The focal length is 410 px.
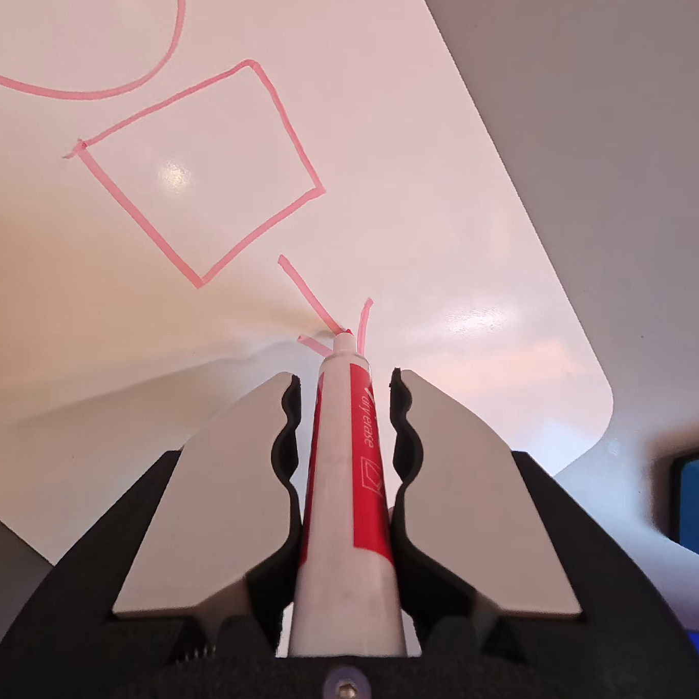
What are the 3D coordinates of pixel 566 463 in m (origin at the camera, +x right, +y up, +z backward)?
(0.102, -0.055, -0.190)

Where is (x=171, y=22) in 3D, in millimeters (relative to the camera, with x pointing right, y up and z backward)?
(-56, 100, -144)

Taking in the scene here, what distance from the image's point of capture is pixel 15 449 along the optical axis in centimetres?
14.4

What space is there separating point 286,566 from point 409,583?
2.2cm

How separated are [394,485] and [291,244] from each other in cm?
10.7

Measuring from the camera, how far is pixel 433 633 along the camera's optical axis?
53mm

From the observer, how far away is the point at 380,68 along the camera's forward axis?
0.158 m

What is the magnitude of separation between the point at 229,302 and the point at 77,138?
0.067 metres

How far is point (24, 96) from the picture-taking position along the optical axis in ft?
0.451

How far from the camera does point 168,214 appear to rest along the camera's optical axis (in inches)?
5.83

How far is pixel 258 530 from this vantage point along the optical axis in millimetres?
71

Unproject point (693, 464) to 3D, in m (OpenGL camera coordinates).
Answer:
(0.166, -0.057, -0.194)

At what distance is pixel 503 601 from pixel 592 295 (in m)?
0.161

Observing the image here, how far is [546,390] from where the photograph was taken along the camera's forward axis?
184 millimetres

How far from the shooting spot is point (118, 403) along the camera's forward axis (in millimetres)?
150

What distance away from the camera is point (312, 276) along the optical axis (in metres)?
0.159

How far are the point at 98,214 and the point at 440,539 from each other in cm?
14.7

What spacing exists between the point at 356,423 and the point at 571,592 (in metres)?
0.054
